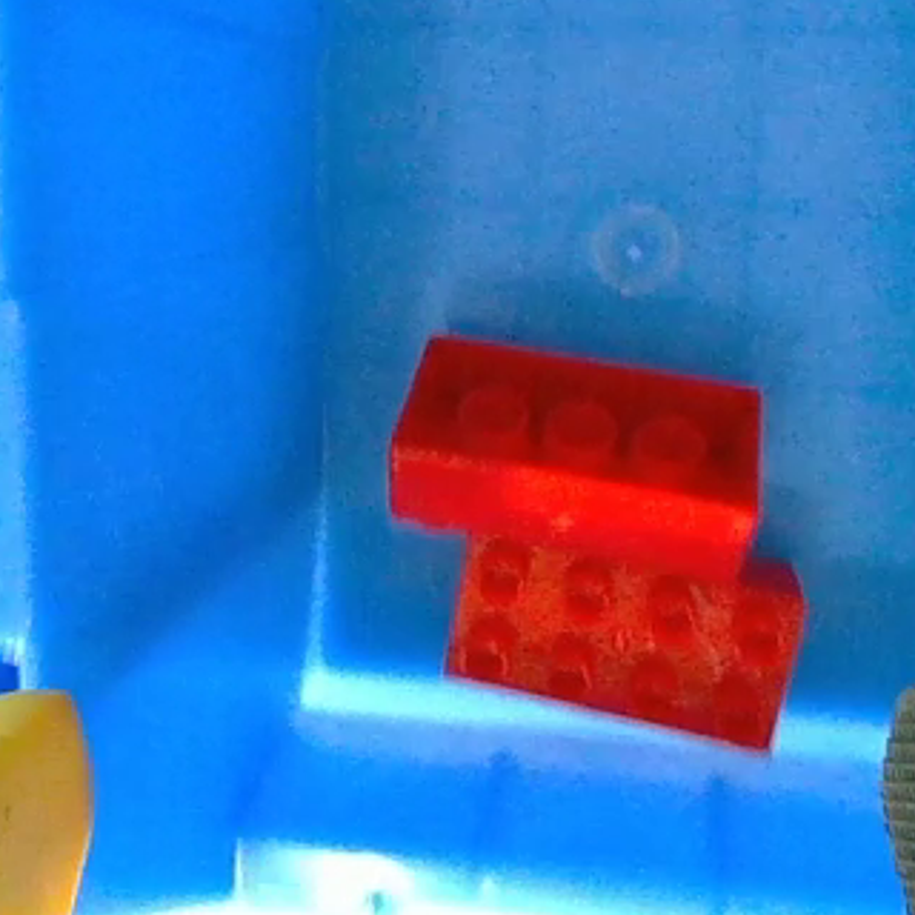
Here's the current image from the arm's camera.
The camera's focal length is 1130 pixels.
If the image is split into two equal columns numbered 0 and 1 from the left, which holds the blue bin at [867, 30], column 1 or column 0? Answer: column 1
If the blue bin at [867, 30] were pushed sideways toward the image's middle, would it go left or right? Answer: left
